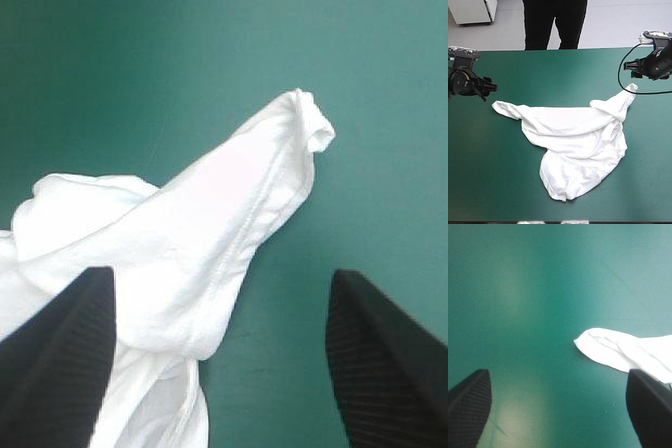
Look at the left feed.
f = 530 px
What's the depth to the T-shirt at (195, 224), in cm? Round it.
Answer:
31 centimeters.
For the next grasp on the T-shirt at (195, 224), shift left or shift right?
Answer:
Left.
